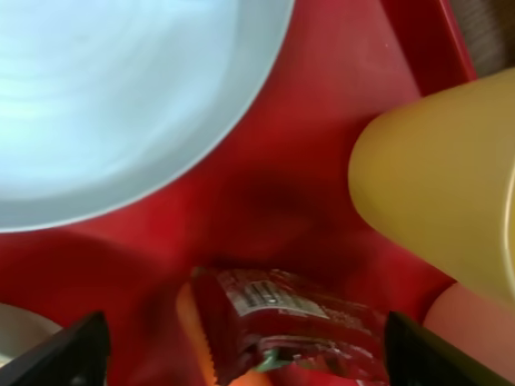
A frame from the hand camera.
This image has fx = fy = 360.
- Figure out the distance from the fingertips to the red-and-white wrapper located at (x=283, y=317). Roughly is fine.
- Distance is 13 millimeters.
